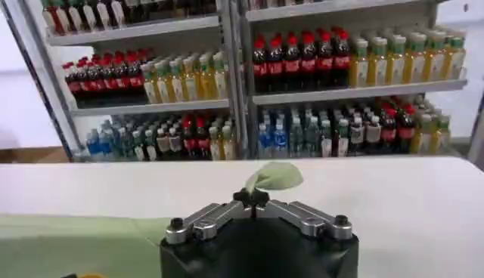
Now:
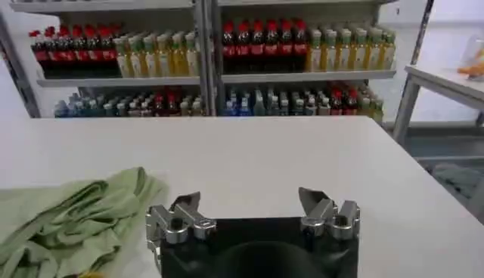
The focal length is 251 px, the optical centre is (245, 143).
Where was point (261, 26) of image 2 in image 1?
[296, 40]
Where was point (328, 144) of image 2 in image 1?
[411, 210]
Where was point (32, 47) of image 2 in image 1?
[66, 78]
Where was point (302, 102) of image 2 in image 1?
[346, 122]
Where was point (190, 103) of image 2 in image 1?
[219, 128]
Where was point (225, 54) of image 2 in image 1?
[257, 72]
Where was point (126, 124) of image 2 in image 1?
[137, 172]
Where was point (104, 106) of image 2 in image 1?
[133, 134]
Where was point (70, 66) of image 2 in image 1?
[101, 95]
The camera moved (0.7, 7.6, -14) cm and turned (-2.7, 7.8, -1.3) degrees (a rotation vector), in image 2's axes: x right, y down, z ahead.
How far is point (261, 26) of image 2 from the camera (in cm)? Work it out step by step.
In image 1: (296, 40)
Lens distortion: small
With the camera's turn undone = (296, 40) rotated by (2.7, -7.8, 1.3) degrees = (264, 29)
Shift in x = 264 − 261 = 3 px, too small to triangulate
Estimated depth ≈ 123.0 cm
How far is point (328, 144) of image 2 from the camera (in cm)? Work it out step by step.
In image 1: (411, 210)
Lens distortion: small
With the camera's turn undone = (411, 210) rotated by (2.7, -7.8, 1.3) degrees = (363, 196)
Shift in y = 196 − 144 = 52 px
Pixels from centre = 196 − 143 = 53 px
Depth = (focal length × move down − pixels from centre × move ahead) / shift = (251 × 7.6 − 53 × (-14)) / 52 = (1907.6 − (-742)) / 52 = 2649.6 / 52 = 51.0 cm
